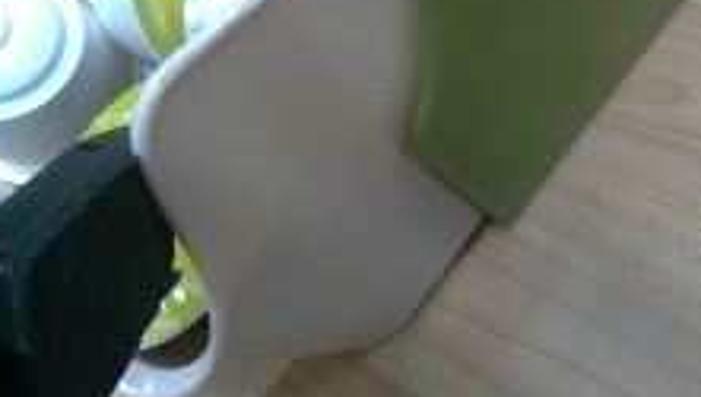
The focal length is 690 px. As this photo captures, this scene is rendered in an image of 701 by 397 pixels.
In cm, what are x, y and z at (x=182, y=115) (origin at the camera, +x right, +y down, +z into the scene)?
(-1.9, -0.9, 7.8)

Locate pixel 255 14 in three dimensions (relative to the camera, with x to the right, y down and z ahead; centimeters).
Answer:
(-1.1, -2.1, 7.8)

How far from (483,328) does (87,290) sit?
127mm

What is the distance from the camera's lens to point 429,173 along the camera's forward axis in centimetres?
14.9

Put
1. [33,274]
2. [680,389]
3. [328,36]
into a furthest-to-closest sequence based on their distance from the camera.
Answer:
[680,389] → [328,36] → [33,274]

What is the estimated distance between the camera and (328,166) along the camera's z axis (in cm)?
10.4

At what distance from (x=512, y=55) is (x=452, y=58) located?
0.084ft

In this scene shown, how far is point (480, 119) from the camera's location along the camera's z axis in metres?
0.146

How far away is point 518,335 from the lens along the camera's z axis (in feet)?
0.575

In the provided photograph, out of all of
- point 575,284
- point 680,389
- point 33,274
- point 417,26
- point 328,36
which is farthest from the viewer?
point 575,284

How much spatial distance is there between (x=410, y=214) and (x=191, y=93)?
8.3 cm

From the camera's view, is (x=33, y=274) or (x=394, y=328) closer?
(x=33, y=274)

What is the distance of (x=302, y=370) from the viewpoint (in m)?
0.183

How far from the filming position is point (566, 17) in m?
0.158

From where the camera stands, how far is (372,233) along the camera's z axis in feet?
0.446

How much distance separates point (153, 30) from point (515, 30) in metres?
0.083

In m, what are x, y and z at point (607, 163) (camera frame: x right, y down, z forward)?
(0.076, -0.010, 0.199)

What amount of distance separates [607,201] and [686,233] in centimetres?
2.2

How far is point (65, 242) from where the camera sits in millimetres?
65

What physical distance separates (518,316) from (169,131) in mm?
124

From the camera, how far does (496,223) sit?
0.639ft

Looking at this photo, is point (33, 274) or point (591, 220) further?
point (591, 220)

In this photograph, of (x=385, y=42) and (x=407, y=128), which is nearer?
(x=385, y=42)
